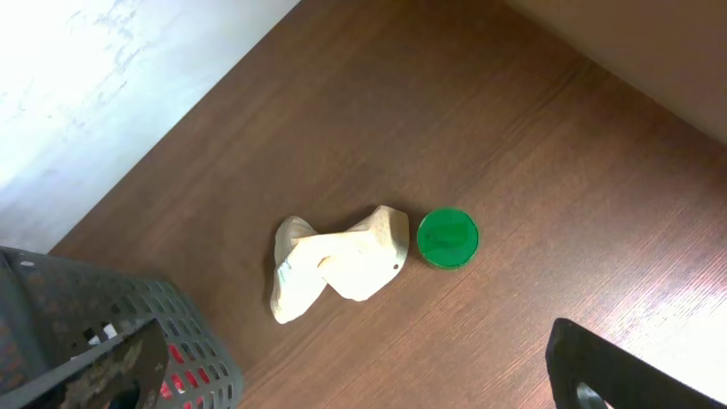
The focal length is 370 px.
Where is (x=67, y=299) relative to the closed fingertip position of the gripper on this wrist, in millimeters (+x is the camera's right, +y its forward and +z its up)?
(-259, 228, -50)

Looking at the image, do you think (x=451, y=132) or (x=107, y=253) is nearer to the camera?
(x=451, y=132)

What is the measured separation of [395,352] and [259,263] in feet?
0.738

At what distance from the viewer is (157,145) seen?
614 mm

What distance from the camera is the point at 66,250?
607 millimetres

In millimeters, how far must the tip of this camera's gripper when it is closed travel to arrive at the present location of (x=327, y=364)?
422

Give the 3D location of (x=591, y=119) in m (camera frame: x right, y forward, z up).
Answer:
(0.300, 0.474, 0.108)

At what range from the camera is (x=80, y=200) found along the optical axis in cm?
59.0

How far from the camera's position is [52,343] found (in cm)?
26.7

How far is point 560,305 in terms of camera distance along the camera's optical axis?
0.435m

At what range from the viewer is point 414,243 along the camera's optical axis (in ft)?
1.600

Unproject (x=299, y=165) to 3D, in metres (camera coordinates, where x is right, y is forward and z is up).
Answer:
(-0.091, 0.550, 0.056)

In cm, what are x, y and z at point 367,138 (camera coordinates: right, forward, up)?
(1.1, 53.6, 9.4)

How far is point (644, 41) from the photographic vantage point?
415 millimetres

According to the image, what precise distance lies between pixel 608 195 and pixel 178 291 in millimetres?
587

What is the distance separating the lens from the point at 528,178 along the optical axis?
1.558ft

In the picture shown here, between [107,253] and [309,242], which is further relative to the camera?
[107,253]

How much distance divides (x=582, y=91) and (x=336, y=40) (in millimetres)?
364

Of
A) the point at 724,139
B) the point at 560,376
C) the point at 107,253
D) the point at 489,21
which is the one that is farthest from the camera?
the point at 107,253

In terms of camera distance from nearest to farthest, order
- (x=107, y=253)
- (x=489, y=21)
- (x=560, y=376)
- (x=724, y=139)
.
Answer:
(x=560, y=376)
(x=724, y=139)
(x=489, y=21)
(x=107, y=253)

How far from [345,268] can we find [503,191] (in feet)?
0.744

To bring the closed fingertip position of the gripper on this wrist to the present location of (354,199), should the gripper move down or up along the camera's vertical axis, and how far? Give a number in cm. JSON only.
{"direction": "up", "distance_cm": 4.0}

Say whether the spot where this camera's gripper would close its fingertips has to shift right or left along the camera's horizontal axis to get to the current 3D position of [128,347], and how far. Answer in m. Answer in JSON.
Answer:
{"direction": "left", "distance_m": 0.050}

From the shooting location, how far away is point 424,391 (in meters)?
0.445

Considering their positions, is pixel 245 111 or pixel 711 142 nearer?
pixel 711 142

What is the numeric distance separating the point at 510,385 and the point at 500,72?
1.337ft

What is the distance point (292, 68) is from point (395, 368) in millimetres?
469
